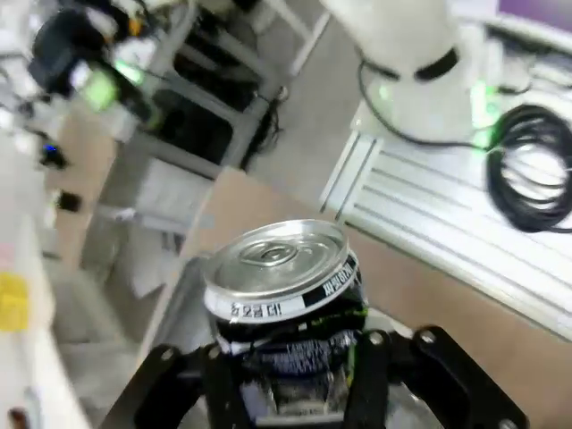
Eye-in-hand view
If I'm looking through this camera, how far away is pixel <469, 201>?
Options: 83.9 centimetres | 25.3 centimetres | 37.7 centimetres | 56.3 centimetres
37.7 centimetres
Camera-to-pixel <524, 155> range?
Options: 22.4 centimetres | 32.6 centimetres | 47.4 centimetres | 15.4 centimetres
32.6 centimetres
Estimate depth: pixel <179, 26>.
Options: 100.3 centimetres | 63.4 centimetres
100.3 centimetres
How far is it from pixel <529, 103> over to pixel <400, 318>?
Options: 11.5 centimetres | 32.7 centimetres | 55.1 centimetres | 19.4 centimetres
32.7 centimetres
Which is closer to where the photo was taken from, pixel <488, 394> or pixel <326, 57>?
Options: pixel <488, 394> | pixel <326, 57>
pixel <488, 394>
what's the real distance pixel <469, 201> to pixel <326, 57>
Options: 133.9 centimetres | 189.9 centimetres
133.9 centimetres
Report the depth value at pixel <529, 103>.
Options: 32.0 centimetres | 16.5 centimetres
32.0 centimetres
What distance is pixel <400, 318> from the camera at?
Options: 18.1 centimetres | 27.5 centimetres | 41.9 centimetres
27.5 centimetres
